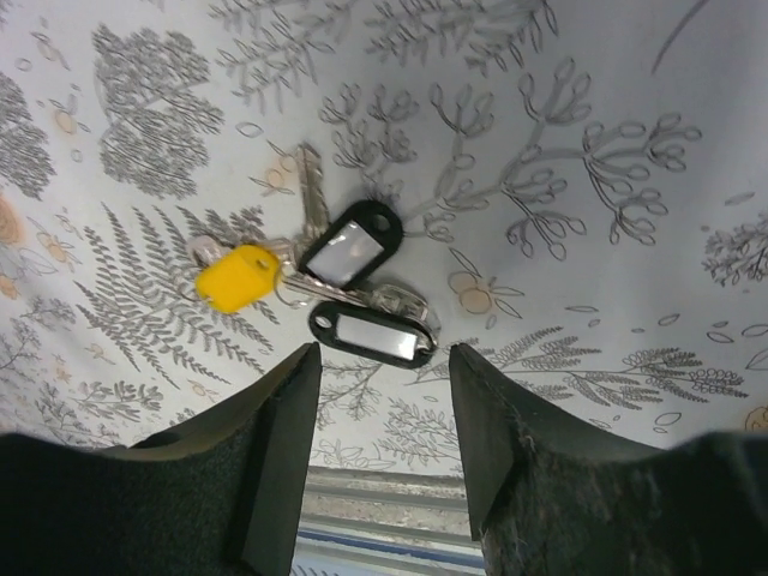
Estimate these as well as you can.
With the gripper at the image centre, which of its sides is more likely to bump the yellow key @ 241,276, right or left?
=> left
To tap the yellow key @ 241,276 on the edge nearest to the gripper, which edge should the gripper aim for, right or left as seen by the camera?
=> right
